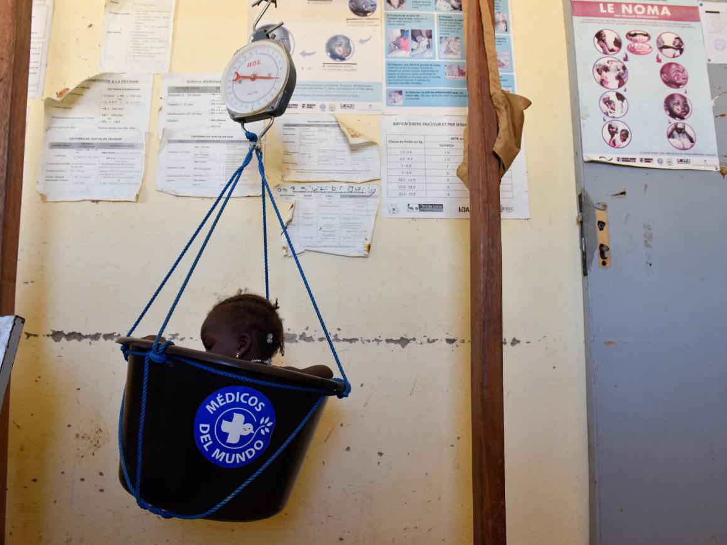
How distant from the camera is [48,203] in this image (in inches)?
53.0

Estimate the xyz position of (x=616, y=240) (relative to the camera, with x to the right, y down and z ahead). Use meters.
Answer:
(0.70, -0.09, 1.36)

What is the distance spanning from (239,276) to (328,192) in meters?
0.34

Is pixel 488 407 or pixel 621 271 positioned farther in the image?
pixel 621 271

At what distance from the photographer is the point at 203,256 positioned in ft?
4.38

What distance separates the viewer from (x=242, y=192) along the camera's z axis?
1.36 m

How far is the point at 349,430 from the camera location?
129 centimetres

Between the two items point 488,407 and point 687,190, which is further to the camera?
point 687,190

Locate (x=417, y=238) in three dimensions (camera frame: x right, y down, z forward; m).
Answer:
(0.15, -0.09, 1.36)

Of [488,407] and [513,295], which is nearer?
[488,407]

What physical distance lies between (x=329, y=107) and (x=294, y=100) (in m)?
0.10

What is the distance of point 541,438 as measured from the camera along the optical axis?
1.31 metres

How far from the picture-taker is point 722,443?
1288mm

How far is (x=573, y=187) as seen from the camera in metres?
1.40

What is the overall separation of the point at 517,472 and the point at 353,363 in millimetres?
519

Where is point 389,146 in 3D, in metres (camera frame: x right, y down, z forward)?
(0.07, -0.36, 1.40)

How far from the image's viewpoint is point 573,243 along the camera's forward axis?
138cm

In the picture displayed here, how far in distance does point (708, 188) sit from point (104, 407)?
1753mm

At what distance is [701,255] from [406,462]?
0.99m

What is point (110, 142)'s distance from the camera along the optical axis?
1371 mm

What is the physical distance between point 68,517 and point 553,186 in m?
1.56
